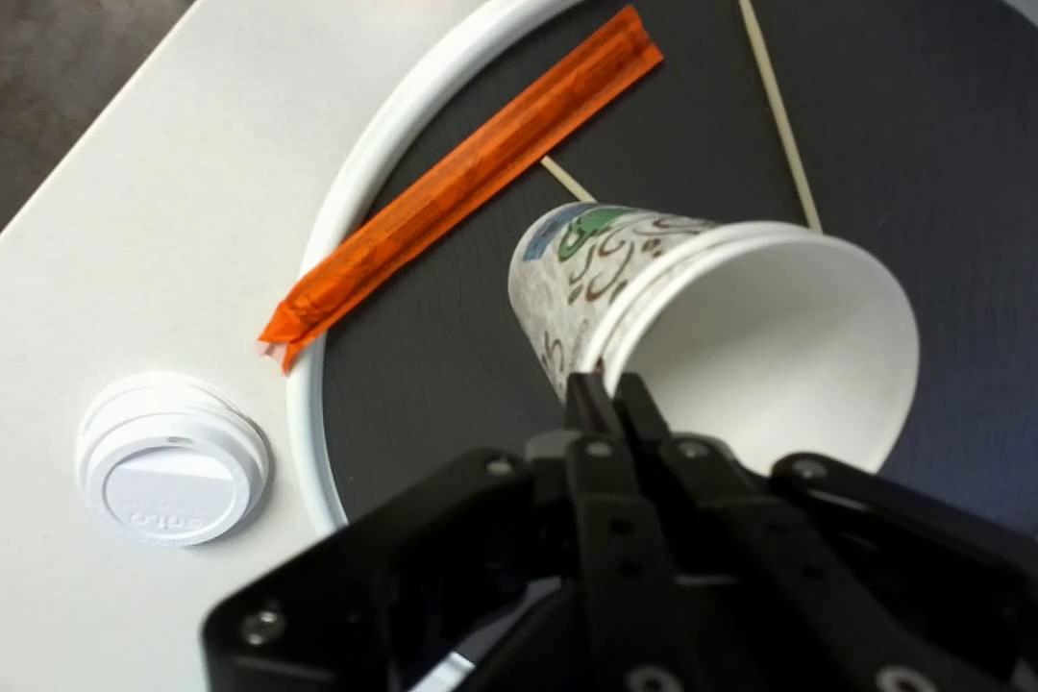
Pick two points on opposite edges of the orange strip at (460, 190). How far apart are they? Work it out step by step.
Actual size ~ 2.5 cm
Edge pixels: (437, 163), (475, 208)
Size in the image = sqrt((475 - 437)**2 + (208 - 163)**2) = 59 px
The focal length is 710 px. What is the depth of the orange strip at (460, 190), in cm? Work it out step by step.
Distance = focal length * actual size / size in the image = 710 * 2.5 / 59 = 30.1 cm
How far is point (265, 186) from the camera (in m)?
0.326
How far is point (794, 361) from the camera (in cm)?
21.8
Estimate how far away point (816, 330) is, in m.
0.210
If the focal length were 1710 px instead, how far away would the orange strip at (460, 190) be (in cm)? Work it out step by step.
Distance = focal length * actual size / size in the image = 1710 * 2.5 / 59 = 72.5 cm
